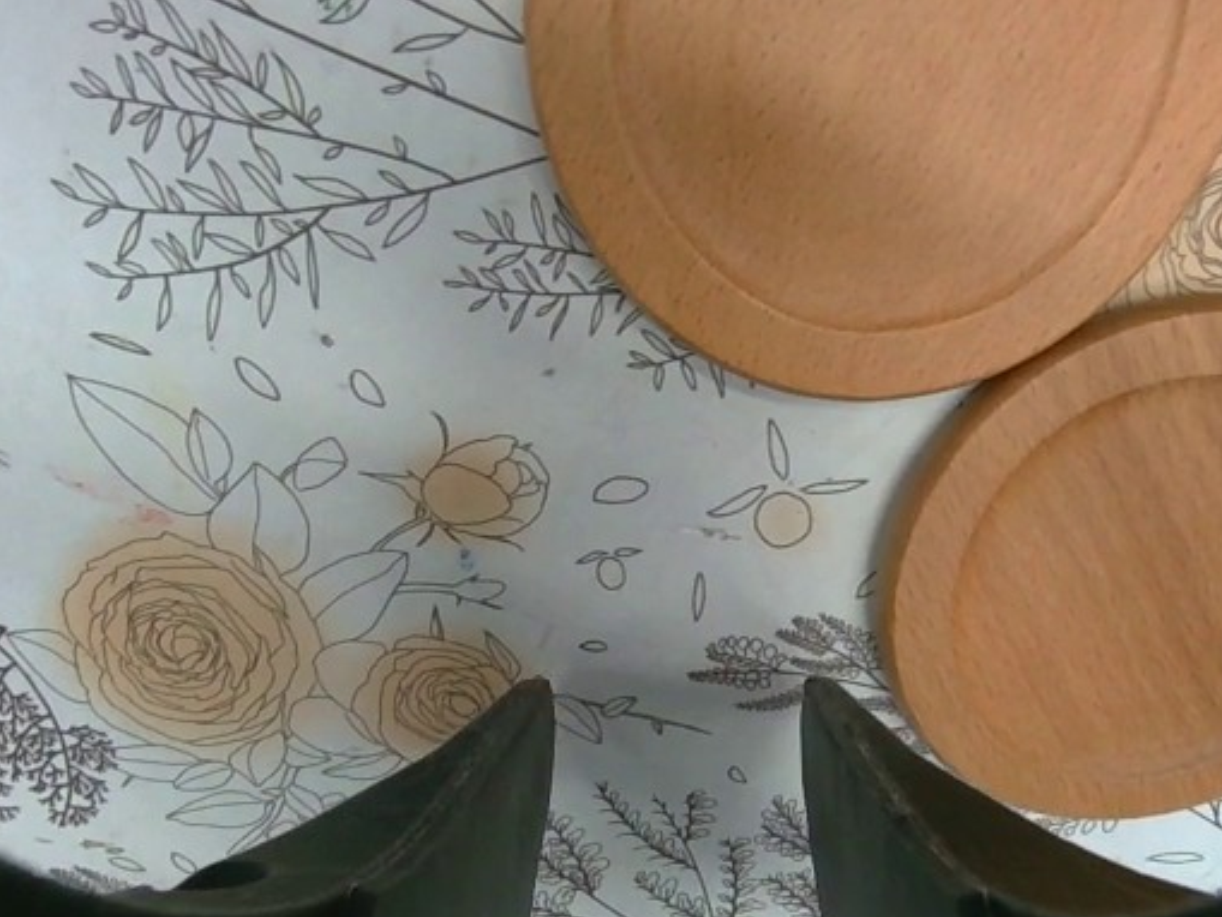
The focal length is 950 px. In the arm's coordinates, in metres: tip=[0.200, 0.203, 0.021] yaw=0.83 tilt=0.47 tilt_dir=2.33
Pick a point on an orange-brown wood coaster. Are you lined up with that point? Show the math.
Orange-brown wood coaster: pixel (1167, 565)
Spot straight below the gripper: (675, 673)
Gap right in the picture ≈ 0.077 m
Gap up in the picture ≈ 0.021 m
Picture right, in the arm's axes = (cos(yaw), sin(yaw)) = (cos(0.83), sin(0.83)) = (0.675, 0.738)
Picture up, in the arm's axes = (-sin(yaw), cos(yaw)) = (-0.738, 0.675)
Move = gap right × picture right + gap up × picture up = 0.077 × (0.675, 0.738) + 0.021 × (-0.738, 0.675) = (0.036, 0.071) m
Target = tip + move = (0.200, 0.203) + (0.036, 0.071) = (0.236, 0.274) m
Length of the move = √(0.036² + 0.071²) = 0.080 m
Lined up (within 0.02 m)? 0.080 ≥ 0.02, so no
